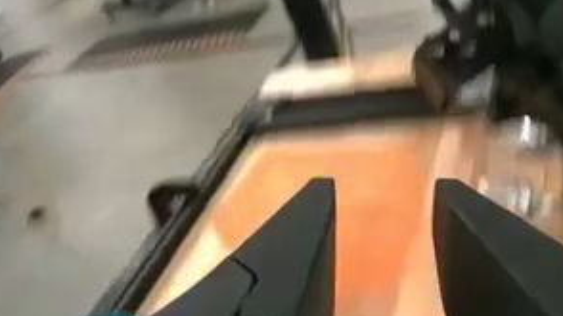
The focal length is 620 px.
sensor-to-point (92, 251) distance (millimetres):
2362
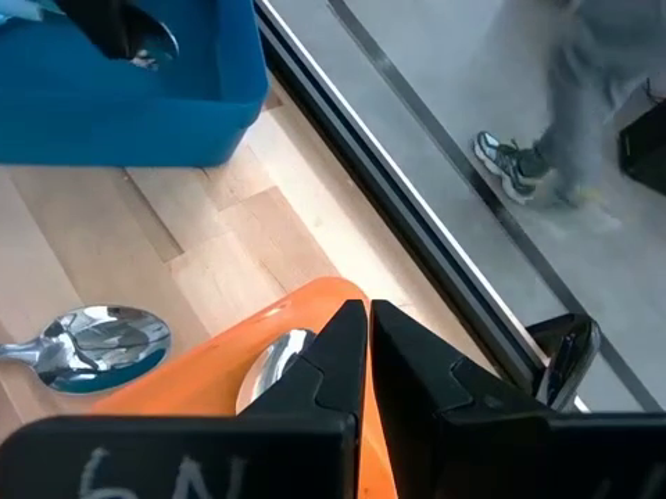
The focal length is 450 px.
sensor-to-point (247, 143) distance (millimetres):
300
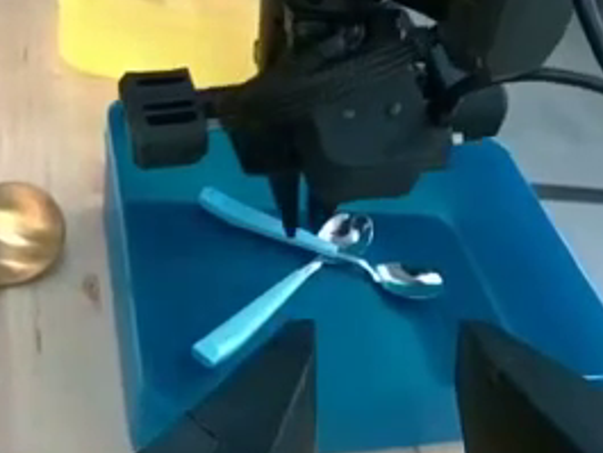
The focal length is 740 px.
sensor-to-point (3, 431) distance (millimetres):
314
